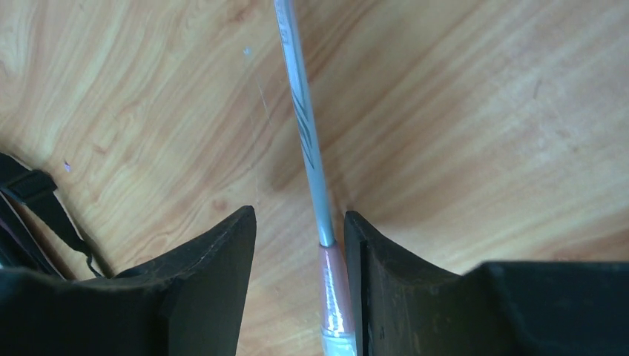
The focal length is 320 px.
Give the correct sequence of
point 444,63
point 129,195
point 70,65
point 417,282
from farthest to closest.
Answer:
point 129,195 > point 70,65 > point 444,63 > point 417,282

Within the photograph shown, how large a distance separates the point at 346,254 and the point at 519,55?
0.10 m

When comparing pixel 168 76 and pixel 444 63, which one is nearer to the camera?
pixel 444 63

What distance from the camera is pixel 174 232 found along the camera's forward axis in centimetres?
19.4

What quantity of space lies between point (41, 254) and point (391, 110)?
28.3 centimetres

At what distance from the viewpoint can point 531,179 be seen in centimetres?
11.7

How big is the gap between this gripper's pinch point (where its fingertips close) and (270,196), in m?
0.02

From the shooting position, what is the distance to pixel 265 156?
0.496ft

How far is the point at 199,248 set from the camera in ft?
0.31

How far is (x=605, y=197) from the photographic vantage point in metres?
0.11

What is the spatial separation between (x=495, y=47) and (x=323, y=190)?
0.08m

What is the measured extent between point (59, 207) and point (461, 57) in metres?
0.26

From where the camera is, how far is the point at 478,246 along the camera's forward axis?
0.442 feet

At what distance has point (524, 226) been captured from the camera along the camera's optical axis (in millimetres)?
125

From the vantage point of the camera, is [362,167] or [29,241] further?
[29,241]

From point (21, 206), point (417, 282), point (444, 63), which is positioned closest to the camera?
point (417, 282)

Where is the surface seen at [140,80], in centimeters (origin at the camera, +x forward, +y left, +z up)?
(15.7, 8.5, 4.8)

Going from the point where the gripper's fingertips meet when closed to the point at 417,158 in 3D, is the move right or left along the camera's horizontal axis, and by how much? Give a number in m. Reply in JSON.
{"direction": "right", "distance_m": 0.049}

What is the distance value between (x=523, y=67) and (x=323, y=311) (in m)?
0.13

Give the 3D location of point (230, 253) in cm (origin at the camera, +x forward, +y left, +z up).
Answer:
(10.4, 2.7, -2.5)

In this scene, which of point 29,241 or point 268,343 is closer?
point 268,343

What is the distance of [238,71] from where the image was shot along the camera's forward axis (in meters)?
0.14

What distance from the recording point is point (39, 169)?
0.21m

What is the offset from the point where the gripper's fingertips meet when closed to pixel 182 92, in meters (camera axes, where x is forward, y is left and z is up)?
(0.002, 0.055, 0.058)

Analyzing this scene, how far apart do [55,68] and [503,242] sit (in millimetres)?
239

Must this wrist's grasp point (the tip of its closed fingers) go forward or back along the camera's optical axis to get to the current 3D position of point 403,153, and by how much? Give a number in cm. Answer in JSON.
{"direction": "back", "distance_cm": 2.0}

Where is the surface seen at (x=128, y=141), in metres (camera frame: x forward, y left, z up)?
(0.176, 0.101, 0.019)
